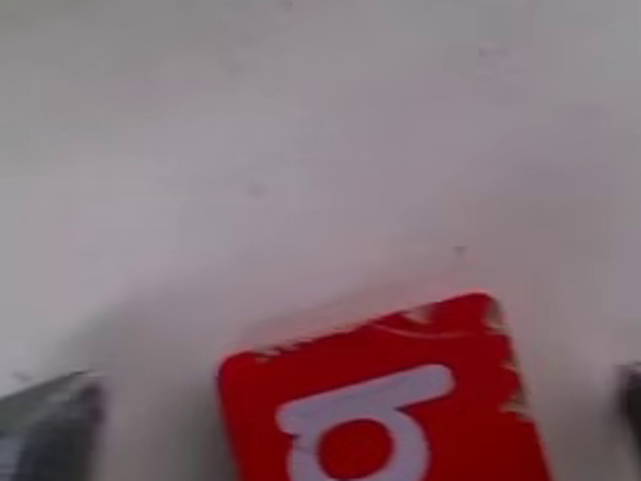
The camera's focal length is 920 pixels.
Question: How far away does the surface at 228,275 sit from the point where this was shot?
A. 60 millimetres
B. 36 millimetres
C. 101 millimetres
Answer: C

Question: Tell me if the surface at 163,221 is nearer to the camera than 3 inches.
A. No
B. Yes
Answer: A

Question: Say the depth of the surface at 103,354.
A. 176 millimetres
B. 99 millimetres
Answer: B

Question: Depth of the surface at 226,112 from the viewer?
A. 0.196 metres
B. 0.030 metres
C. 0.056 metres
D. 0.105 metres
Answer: D

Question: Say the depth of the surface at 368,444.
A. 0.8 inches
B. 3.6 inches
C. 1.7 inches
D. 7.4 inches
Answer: B

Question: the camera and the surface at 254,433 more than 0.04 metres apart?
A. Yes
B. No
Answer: A

